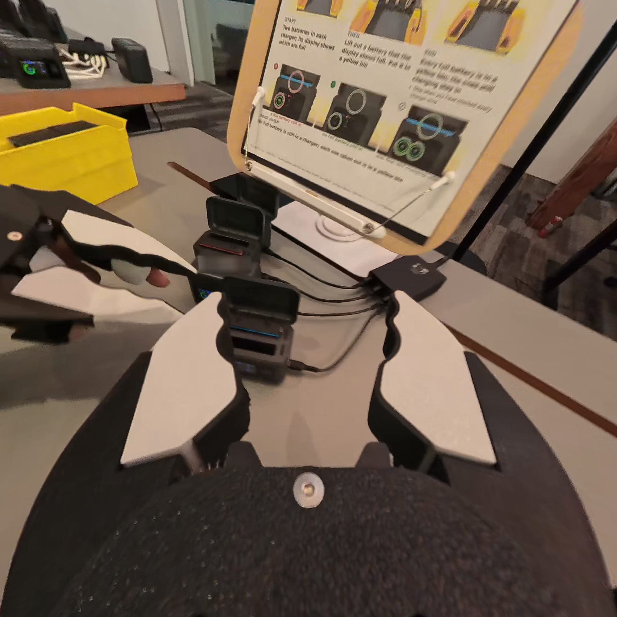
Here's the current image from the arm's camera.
How far are the spot at pixel <133, 486> and the yellow bin seen at <67, 160> from each other?
[a] 49 cm
[b] 25 cm
[c] 13 cm
a
How far are the spot at pixel <312, 143> and the spot at pixel <137, 213> from each other?
[a] 146 cm
[b] 67 cm
[c] 31 cm
c
How far are the spot at pixel <611, 501> and the spot at pixel <434, 55> from each other?
[a] 464 cm
[b] 98 cm
[c] 45 cm
[d] 213 cm
c
How far are the spot at pixel <447, 168> and the spot at pixel <559, 54> from each other?
[a] 6 cm
[b] 10 cm
b
